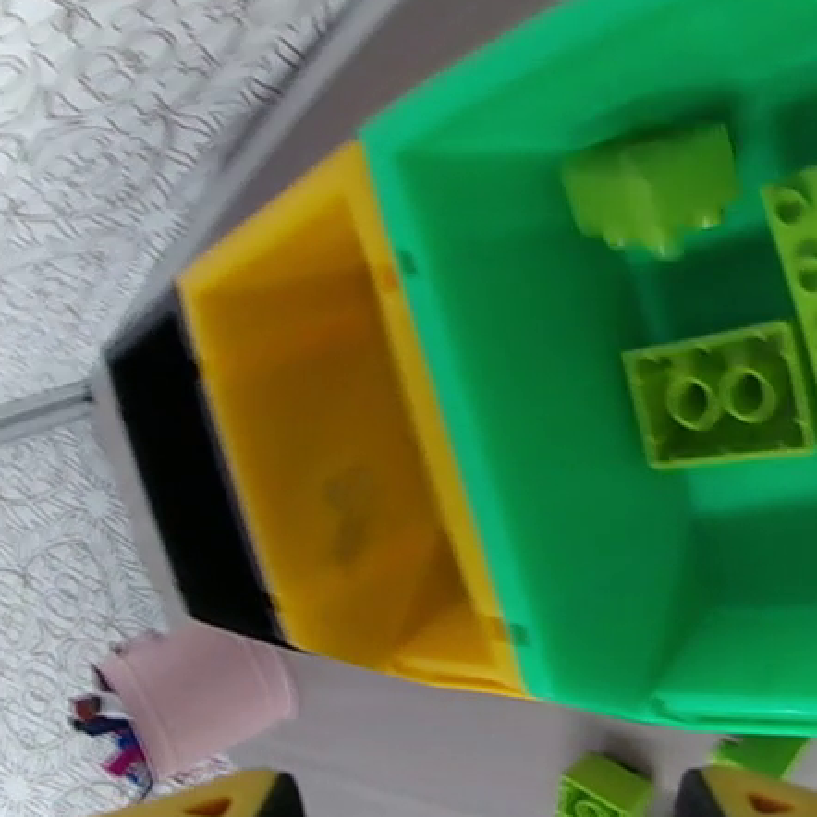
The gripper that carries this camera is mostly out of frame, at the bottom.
<question>The small green brick near column 601, row 795 is to the right of the end effector, true? (yes/no)</question>
<answer>yes</answer>
<question>Tell me how far into the scene the small green brick near column 601, row 795 sits, measured from the camera.</question>
<answer>26.7 cm</answer>
